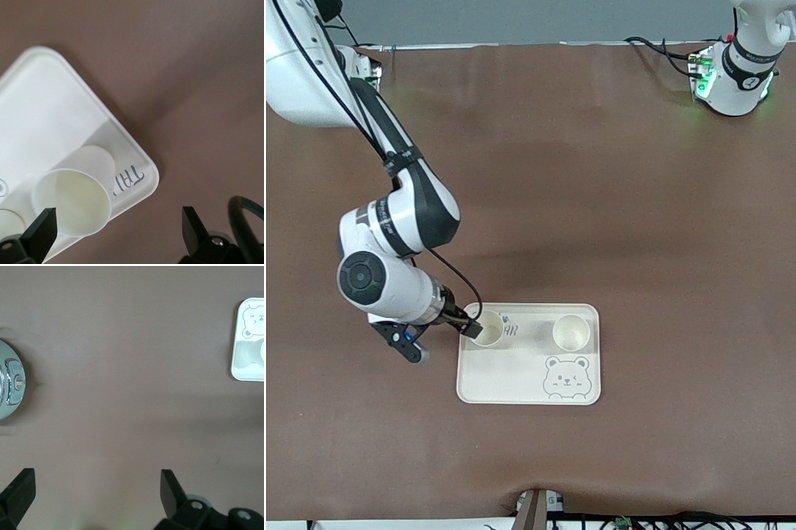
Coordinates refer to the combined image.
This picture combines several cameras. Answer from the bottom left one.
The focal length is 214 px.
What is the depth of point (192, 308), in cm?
58.6
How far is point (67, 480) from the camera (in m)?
0.68
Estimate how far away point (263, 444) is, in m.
0.64
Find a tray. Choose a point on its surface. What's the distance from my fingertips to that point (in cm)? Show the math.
Where the fingertips would meet: at (97, 480), depth ~ 16.4 cm
Tray: at (263, 371), depth ~ 59.6 cm
Ahead = object depth - fingertip depth = 59.6 - 16.4 = 43.2 cm
Right of the fingertips ~ 44.1 cm
Down from the fingertips ~ -14.4 cm
Total distance = sqrt(ahead**2 + right**2 + down**2) = sqrt(43.2**2 + 44.1**2 + (-14.4)**2) = 63.4 cm
